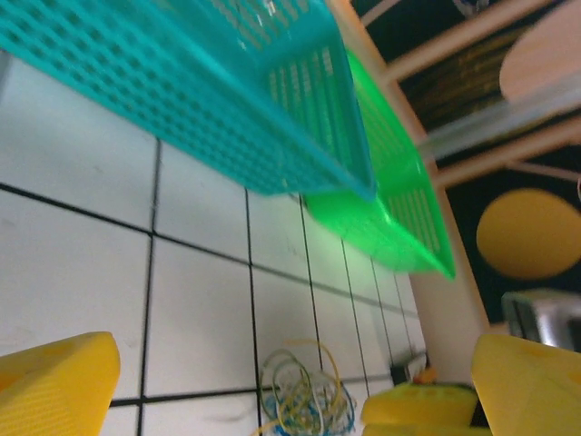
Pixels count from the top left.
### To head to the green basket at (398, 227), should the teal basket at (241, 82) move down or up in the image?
down

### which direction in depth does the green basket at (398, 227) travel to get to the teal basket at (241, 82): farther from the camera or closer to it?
closer

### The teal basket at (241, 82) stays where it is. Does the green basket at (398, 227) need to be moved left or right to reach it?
left

